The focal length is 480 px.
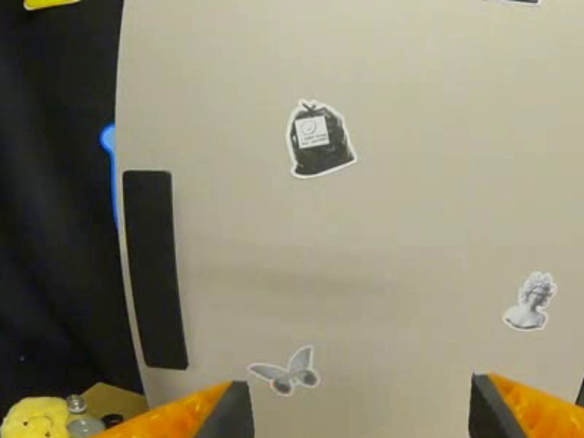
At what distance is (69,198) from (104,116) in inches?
7.09

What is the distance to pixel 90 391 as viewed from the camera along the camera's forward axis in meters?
0.816

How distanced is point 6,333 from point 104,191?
16.44 inches

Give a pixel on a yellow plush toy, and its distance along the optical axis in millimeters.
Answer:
(37,428), 549 millimeters

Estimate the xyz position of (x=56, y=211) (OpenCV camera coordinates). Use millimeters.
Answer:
(-434, -7, 807)

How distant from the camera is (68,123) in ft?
2.586

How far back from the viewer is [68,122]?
2.584 feet

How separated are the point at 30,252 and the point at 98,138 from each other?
0.285 meters

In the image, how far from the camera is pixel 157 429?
4.77 inches

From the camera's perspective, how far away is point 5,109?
78.7 cm

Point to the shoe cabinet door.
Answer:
[371, 180]

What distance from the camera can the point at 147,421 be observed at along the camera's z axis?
0.124 m

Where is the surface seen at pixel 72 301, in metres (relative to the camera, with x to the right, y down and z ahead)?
(-0.415, 0.180, 0.825)

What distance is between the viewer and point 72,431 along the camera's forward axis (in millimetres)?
527

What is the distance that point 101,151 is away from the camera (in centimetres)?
78.8
